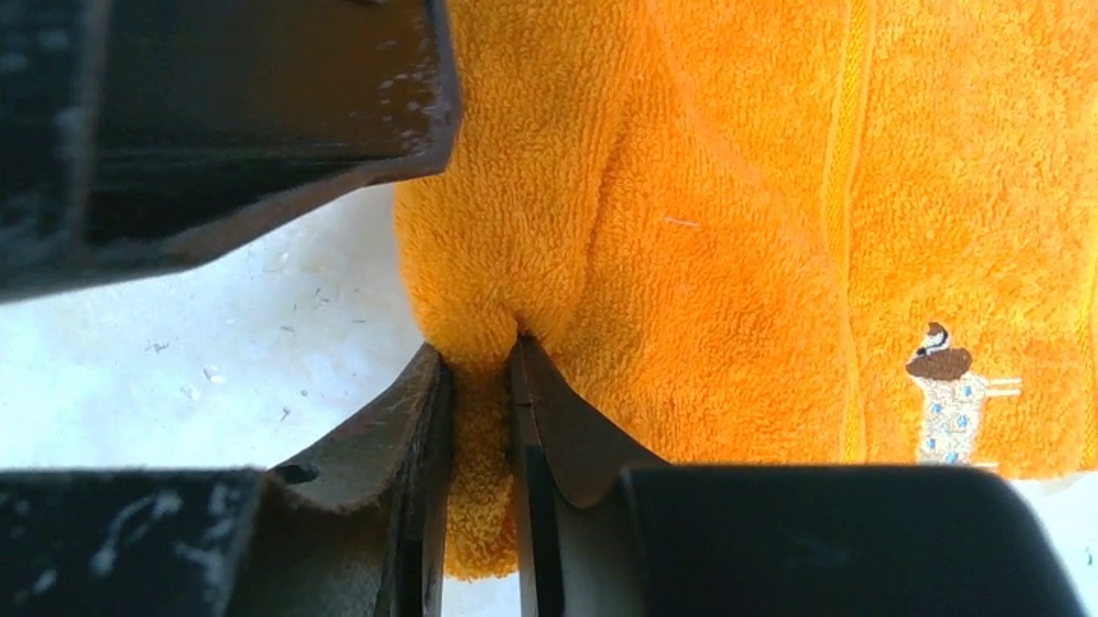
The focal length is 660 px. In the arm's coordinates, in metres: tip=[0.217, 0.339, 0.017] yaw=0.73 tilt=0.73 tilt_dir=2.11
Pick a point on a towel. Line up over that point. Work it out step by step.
Towel: at (785, 195)
Where the gripper would land: (485, 347)
Gap right in the image ≈ 0.065 m
Gap up in the image ≈ 0.035 m
Image right, in the arm's axes = (cos(yaw), sin(yaw)) = (cos(0.73), sin(0.73)) = (0.745, 0.667)
Image up, in the arm's axes = (-sin(yaw), cos(yaw)) = (-0.667, 0.745)
Move = gap right * image right + gap up * image up = 0.065 * (0.745, 0.667) + 0.035 * (-0.667, 0.745) = (0.025, 0.069) m
New position = tip + move = (0.217, 0.339) + (0.025, 0.069) = (0.242, 0.408) m
Distance to move = sqrt(0.025^2 + 0.069^2) = 0.073 m
Lined up before moving (within 0.02 m)? 0.073 >= 0.02, so no
